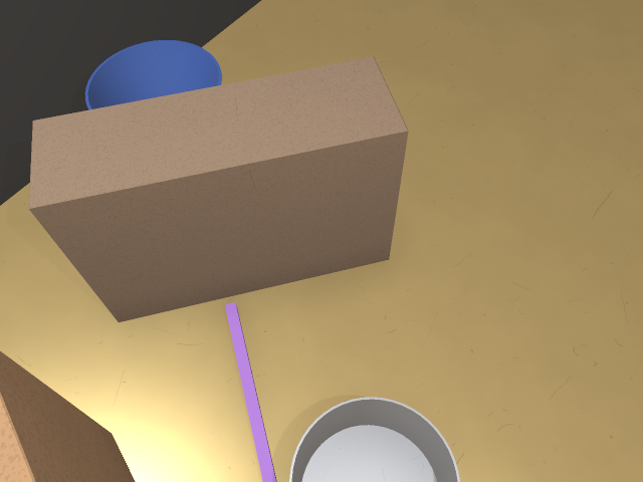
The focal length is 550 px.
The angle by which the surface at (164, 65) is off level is 64°.
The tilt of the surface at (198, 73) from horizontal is 64°.
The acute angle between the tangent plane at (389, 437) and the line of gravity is 90°.
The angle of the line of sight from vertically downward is 33°.
